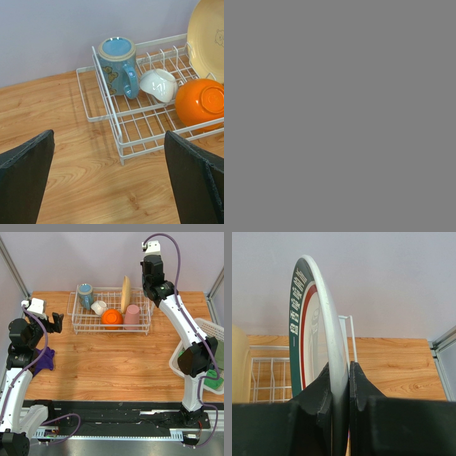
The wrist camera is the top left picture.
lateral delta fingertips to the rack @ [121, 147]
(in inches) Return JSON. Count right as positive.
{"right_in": 0.8}

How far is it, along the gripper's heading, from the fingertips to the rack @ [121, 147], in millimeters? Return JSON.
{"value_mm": 114}

